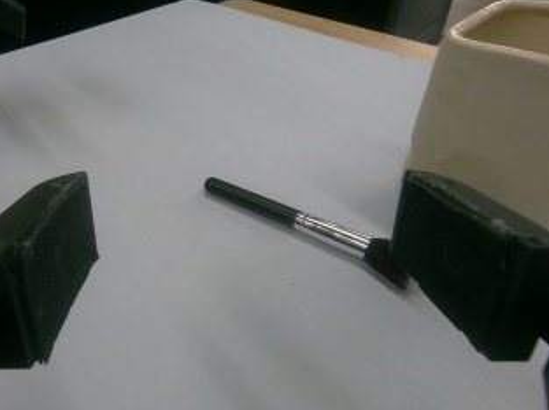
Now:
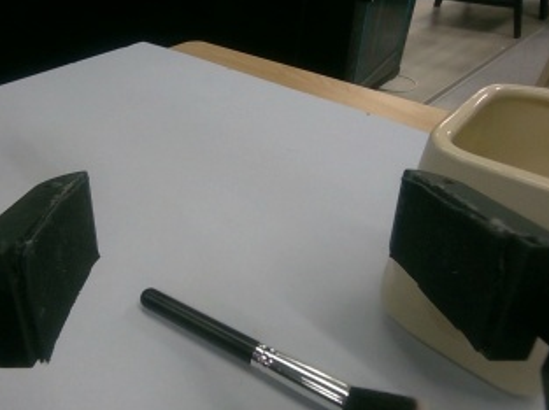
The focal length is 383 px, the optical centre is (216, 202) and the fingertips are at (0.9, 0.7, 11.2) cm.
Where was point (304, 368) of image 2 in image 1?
[336, 226]
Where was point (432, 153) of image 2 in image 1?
[444, 45]
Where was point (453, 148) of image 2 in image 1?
[465, 40]
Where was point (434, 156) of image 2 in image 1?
[446, 47]
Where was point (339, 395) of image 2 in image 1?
[363, 243]
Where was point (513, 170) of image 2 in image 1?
[521, 52]
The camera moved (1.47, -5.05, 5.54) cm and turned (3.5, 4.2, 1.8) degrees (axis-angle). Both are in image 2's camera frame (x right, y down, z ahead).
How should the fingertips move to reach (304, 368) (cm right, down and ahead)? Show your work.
Match in image 1: (336, 226)
Lens distortion: small
Without the rotation = (336, 226) rotated by (-3.5, -4.2, -1.8) degrees = (307, 246)
Shift in y = 246 - 368 = -122 px
Pixels from centre = 246 - 202 = 44 px
Depth = (focal length × move down - pixels from centre × move ahead) / shift = (383 × (-5.05) - 44 × 5.54) / (-122) = (-1934.15 - 243.76) / (-122) = -2177.91 / (-122) = 17.9 cm
Right of the camera = (x - centre x) × depth / focal length = (304 - 216) × 17.9 / 383 = 4.1 cm
Down from the camera = (y - centre y) × depth / focal length = (368 - 202) × 17.9 / 383 = 7.8 cm
Offset = (right, down, depth) - fingertips = (4.1, 7.8, 17.9) - (0.9, 0.7, 11.2) = (3.2, 7.1, 6.7) cm
Between the fingers? no
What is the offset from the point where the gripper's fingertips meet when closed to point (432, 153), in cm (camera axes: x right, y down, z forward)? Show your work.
Match in image 1: (444, 45)
Lens distortion: small
Without the rotation = (444, 45) rotated by (-3.5, -4.2, -1.8) degrees = (399, 71)
Shift in y = 71 - 153 = -82 px
Pixels from centre = 71 - 202 = -131 px
Depth = (focal length × move down - pixels from centre × move ahead) / shift = (383 × (-5.05) - (-131) × 5.54) / (-82) = (-1934.15 - (-725.74)) / (-82) = -1208.41 / (-82) = 14.7 cm
Right of the camera = (x - centre x) × depth / focal length = (432 - 216) × 14.7 / 383 = 8.3 cm
Down from the camera = (y - centre y) × depth / focal length = (153 - 202) × 14.7 / 383 = -1.9 cm
Offset = (right, down, depth) - fingertips = (8.3, -1.9, 14.7) - (0.9, 0.7, 11.2) = (7.4, -2.6, 3.5) cm
Between the fingers? no
